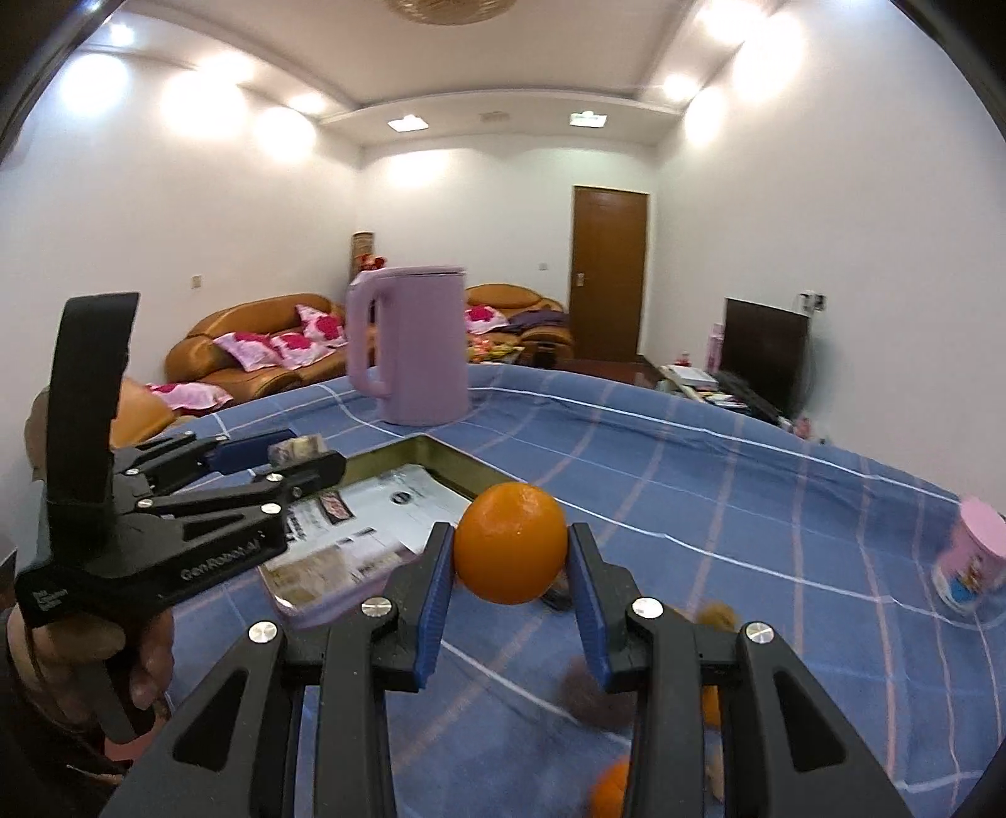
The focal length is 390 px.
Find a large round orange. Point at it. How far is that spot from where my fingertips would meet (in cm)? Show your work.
Where the fingertips would meet: pixel (510, 539), depth ≈ 12.9 cm
Large round orange: pixel (511, 535), depth ≈ 10.6 cm
Ahead = object depth − fingertip depth = 10.6 − 12.9 = -2.3 cm
Right of the fingertips ≈ 0.0 cm
Down from the fingertips ≈ -0.8 cm
Total distance = √(ahead² + right² + down²) = √((-2.3)² + 0.0² + (-0.8)²) = 2.4 cm
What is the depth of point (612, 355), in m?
4.382
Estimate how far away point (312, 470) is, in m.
0.174
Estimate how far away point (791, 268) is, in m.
1.387
